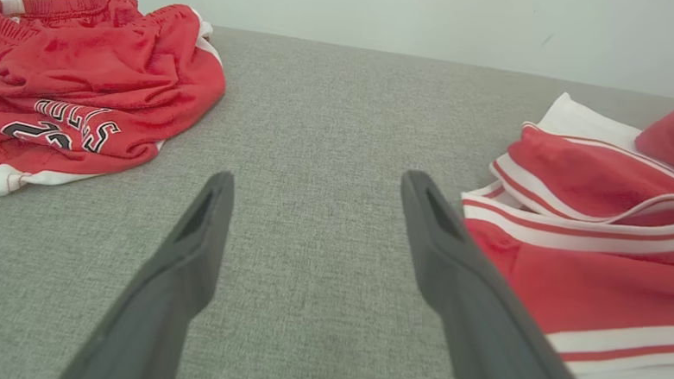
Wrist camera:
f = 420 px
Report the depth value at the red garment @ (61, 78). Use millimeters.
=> Looking through the camera, the red garment @ (61, 78) is about 235mm away.
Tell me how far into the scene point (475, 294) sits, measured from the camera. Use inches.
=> From the viewpoint of this photo, point (475, 294) is 2.9in away.
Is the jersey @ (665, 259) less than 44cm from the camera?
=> yes
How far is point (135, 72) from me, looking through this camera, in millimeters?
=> From the lens, point (135, 72) is about 251mm away.
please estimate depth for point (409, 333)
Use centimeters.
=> Along the camera's viewing axis, point (409, 333) is 18.3cm out.
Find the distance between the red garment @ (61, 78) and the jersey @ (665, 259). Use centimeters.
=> Between the red garment @ (61, 78) and the jersey @ (665, 259), the distance is 33.5cm.
